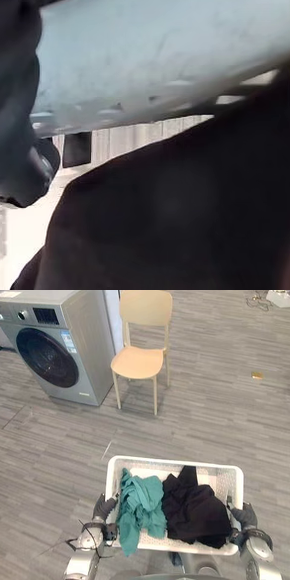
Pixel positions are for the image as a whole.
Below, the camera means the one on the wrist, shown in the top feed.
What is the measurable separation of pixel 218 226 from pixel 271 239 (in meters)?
0.013

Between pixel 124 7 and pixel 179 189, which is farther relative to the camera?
pixel 179 189

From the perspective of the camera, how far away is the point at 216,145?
102 mm

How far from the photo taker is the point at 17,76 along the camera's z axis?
0.196 feet

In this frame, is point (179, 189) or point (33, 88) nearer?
point (33, 88)

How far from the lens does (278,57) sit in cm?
8.9

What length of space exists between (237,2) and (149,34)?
0.021 m

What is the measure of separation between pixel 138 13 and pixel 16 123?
1.61 inches

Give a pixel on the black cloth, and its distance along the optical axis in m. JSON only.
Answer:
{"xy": [190, 251], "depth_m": 0.096}

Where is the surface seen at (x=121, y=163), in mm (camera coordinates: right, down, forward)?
(-9, 7, 111)

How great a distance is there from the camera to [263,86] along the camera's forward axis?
101mm

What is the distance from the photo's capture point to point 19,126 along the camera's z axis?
70 millimetres

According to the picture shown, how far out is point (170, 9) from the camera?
0.075 meters

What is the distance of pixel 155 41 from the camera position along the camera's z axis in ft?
0.256

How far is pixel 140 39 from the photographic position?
77 mm

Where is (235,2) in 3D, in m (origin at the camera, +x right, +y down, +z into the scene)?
(0.021, -0.034, 0.076)

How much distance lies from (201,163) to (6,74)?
6.7 centimetres
